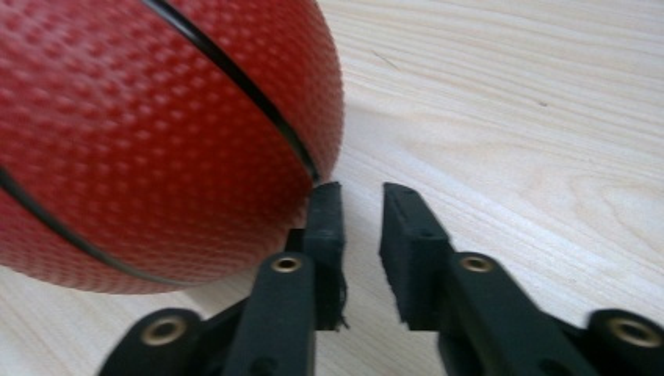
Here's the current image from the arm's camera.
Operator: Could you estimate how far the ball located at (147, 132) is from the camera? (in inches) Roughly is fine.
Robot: around 3 inches
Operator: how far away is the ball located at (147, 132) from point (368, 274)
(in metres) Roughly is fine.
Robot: around 0.10 metres
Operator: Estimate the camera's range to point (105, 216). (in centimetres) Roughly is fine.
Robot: around 8 centimetres
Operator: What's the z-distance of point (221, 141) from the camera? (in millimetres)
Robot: around 84 millimetres
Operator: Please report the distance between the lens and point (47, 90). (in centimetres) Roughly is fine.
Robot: around 7 centimetres
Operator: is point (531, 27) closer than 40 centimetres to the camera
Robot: yes
